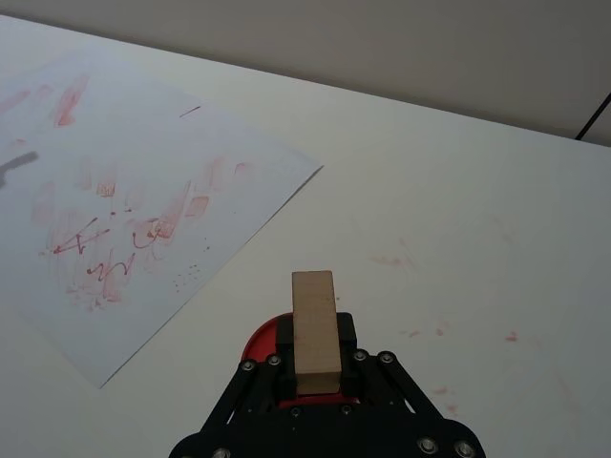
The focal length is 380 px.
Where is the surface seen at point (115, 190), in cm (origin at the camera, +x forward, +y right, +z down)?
(27.7, -14.2, -2.9)

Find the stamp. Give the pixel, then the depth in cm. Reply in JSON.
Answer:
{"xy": [313, 329], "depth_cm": 15.2}

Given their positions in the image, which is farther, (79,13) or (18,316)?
(79,13)

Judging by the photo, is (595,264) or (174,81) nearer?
(595,264)

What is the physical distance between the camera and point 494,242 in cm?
26.7

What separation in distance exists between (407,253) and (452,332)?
0.193 ft

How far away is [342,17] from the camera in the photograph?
324mm

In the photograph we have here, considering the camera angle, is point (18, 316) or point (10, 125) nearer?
point (18, 316)

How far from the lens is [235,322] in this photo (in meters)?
0.235

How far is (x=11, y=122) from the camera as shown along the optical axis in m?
0.305

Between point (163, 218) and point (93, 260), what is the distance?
2.10 inches

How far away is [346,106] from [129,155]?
18.6 centimetres

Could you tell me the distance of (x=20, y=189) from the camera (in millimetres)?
274

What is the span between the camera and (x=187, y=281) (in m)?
0.246

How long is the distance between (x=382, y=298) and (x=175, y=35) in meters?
0.331

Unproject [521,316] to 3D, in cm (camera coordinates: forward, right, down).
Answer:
(24.1, 13.9, 5.7)

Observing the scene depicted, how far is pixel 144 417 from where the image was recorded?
0.685 feet

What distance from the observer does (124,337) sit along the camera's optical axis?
0.228 m
